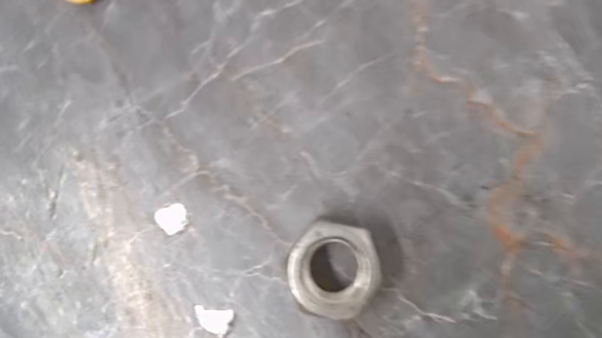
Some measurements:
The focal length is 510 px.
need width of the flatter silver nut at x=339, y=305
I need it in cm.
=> 2.4cm
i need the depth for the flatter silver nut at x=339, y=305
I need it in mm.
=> 134mm
